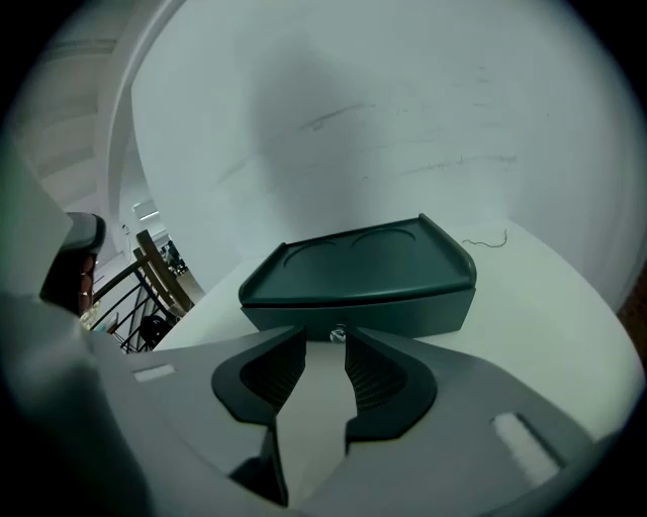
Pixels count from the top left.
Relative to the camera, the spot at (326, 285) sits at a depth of 0.16 meters.
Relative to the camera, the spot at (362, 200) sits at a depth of 0.31 meters.
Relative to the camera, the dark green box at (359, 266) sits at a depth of 0.17 meters.
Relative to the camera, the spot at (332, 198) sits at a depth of 0.33 meters.
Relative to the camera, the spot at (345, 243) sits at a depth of 0.22 meters.
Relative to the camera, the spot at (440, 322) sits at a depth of 0.12 meters.
